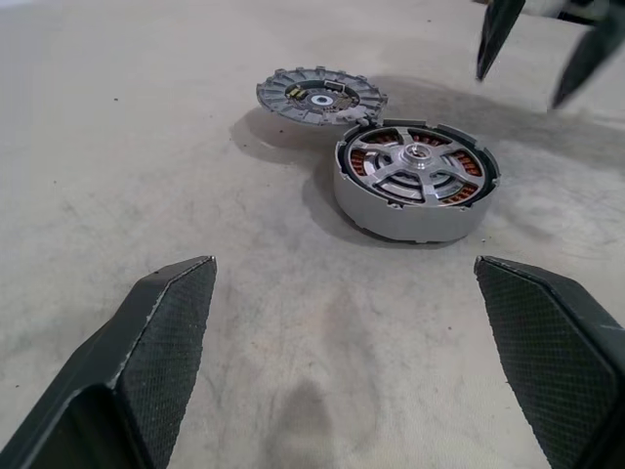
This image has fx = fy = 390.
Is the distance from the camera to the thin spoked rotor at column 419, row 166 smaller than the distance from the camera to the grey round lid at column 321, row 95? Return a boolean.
True
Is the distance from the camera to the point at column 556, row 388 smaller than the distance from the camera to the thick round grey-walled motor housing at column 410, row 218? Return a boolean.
True
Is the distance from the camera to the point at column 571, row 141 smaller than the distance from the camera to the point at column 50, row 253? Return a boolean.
False
